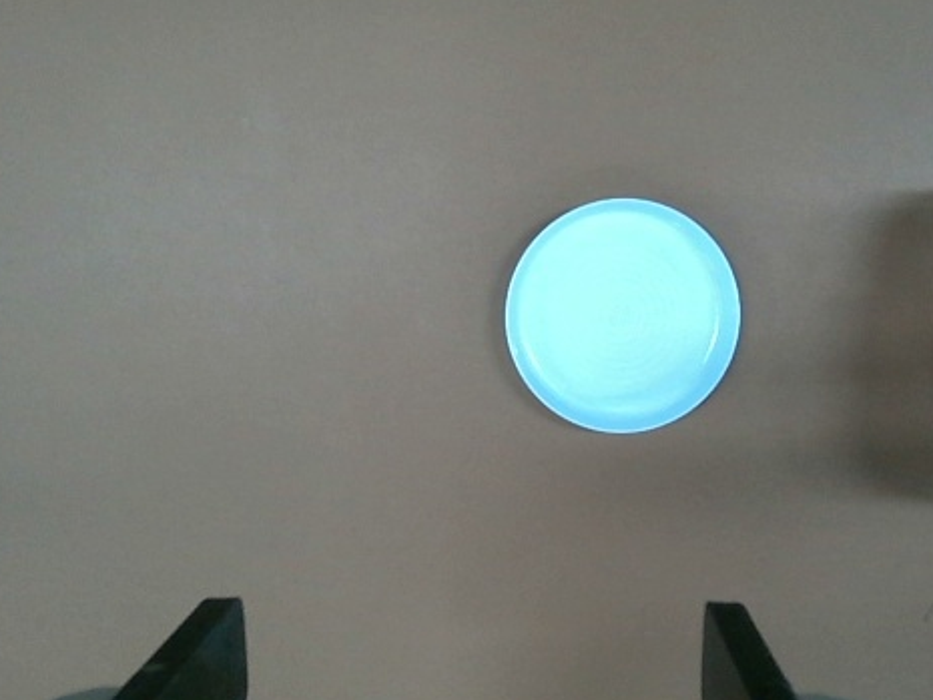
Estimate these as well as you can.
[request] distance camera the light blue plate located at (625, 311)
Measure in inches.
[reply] 24.8
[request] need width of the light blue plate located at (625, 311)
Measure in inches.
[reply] 7.3
